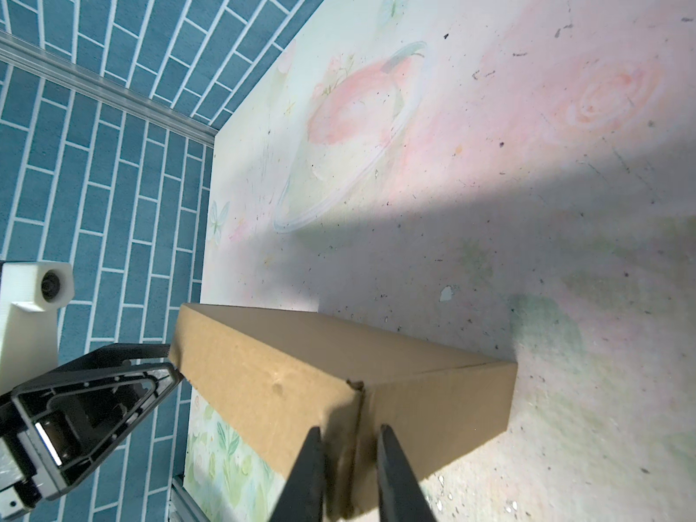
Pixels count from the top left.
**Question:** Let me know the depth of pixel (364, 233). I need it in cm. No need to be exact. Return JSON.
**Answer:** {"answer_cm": 30}

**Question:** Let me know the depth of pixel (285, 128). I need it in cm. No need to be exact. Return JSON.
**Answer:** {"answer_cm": 46}

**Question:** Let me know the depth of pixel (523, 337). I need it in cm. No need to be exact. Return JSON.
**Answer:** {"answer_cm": 18}

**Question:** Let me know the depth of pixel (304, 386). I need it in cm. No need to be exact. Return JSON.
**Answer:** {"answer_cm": 10}

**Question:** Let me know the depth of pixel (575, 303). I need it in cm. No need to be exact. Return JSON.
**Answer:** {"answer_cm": 17}

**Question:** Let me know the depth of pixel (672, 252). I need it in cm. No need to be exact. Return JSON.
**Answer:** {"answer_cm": 14}

